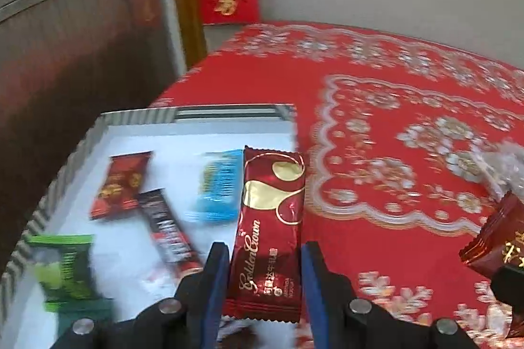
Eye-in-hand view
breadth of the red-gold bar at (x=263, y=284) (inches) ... 1.1
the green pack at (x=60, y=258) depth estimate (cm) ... 16.4
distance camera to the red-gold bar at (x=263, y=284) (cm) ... 11.3
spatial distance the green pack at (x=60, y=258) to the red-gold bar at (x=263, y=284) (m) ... 0.153
